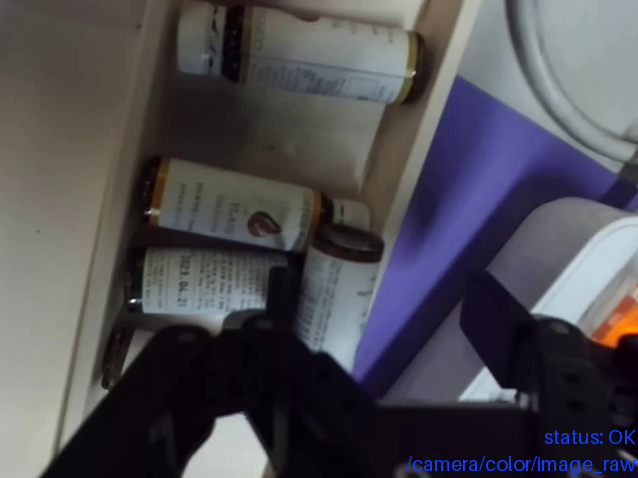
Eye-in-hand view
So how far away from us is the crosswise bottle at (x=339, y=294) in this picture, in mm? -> 160
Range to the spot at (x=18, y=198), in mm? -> 166
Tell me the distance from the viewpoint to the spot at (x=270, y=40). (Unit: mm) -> 148
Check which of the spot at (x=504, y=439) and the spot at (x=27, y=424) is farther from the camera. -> spot at (x=27, y=424)
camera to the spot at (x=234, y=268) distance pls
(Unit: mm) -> 170
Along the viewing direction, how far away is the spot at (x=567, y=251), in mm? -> 179
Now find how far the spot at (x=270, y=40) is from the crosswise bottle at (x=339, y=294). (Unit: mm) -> 82
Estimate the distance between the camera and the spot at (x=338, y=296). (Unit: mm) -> 161
